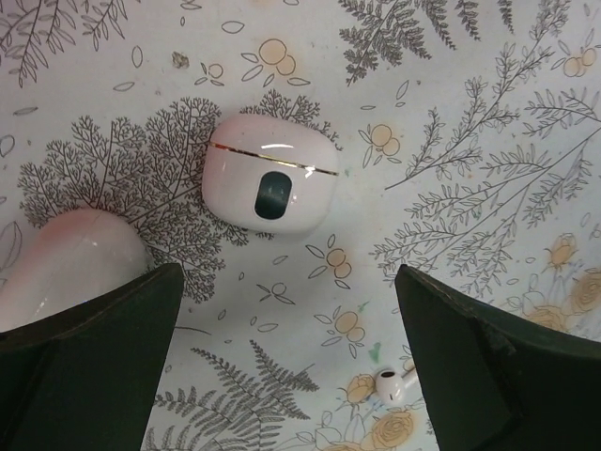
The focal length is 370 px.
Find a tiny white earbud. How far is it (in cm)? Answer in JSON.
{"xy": [391, 384], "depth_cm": 19.6}
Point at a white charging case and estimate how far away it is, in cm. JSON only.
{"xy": [269, 174], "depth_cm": 13.8}
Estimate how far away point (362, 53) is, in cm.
15.7
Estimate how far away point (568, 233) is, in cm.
20.8
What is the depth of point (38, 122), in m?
0.138
